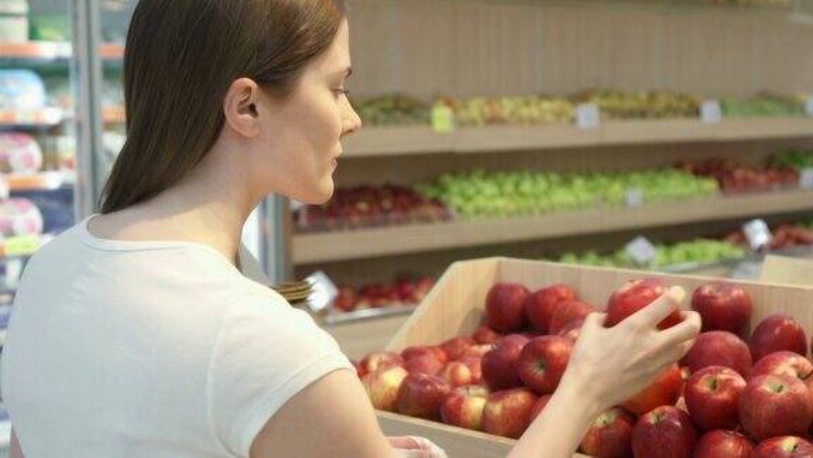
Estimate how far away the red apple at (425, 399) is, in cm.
189.0
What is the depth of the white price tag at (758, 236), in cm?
519.9
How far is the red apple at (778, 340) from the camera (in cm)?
177.9
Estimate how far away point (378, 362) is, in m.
2.06
